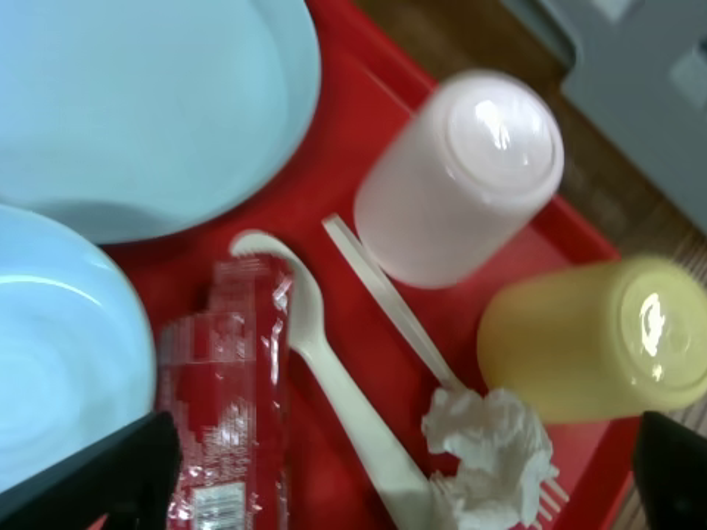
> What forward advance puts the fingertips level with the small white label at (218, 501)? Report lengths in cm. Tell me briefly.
Approx. 4.1 centimetres.
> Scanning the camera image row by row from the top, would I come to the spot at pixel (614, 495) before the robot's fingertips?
No.
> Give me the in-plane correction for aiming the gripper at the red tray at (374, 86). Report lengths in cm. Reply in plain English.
1.9 centimetres to the left and 4.6 centimetres up, then it's aligned.
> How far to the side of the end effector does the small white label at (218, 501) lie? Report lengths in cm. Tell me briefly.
Probably 6.6 centimetres to the left.
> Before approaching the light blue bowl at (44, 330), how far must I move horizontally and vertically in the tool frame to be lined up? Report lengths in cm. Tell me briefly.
It's 14.0 centimetres to the left and 3.0 centimetres down.
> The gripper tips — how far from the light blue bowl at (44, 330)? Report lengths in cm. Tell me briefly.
About 16.5 centimetres straight-line.
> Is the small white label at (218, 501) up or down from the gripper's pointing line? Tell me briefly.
It's down in the gripper's frame.
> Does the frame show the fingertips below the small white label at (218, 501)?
No.
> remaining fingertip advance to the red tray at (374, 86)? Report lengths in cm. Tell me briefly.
That'd be 20.5 centimetres.
